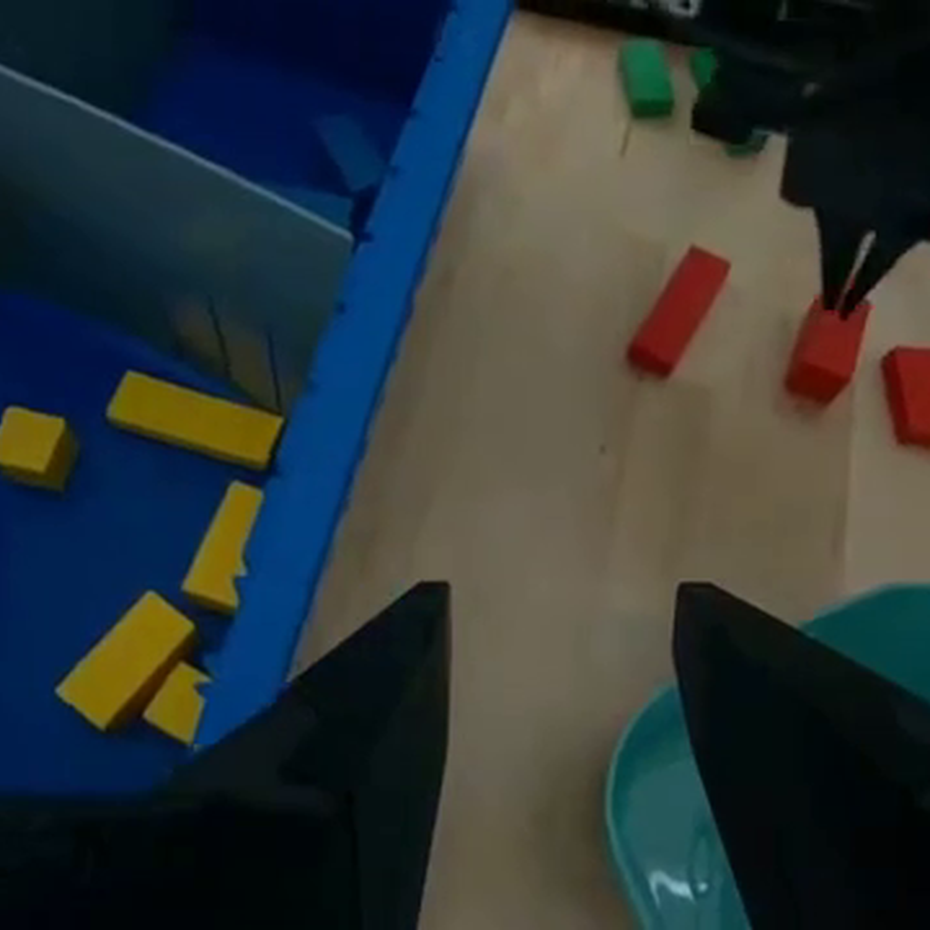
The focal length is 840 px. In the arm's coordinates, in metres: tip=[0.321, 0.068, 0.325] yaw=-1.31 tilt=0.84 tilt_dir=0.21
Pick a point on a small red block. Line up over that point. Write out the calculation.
Small red block: pixel (825, 350)
Where the gripper would land: (475, 835)
Error right in the image ≈ 0.203 m
Error up in the image ≈ 0.260 m
Image right, in the arm's axes = (cos(yaw), sin(yaw)) = (cos(-1.31), sin(-1.31)) = (0.258, -0.966)
Image up, in the arm's axes = (-sin(yaw), cos(yaw)) = (0.966, 0.258)
Move = error right * image right + error up * image up = 0.203 * (0.258, -0.966) + 0.260 * (0.966, 0.258) = (0.304, -0.129) m
Target = tip + move = (0.321, 0.068) + (0.304, -0.129) = (0.625, -0.061) m
Distance to move = sqrt(0.304^2 + (-0.129)^2) = 0.330 m
Lined up already (within 0.02 m)? 0.330 >= 0.02, so no
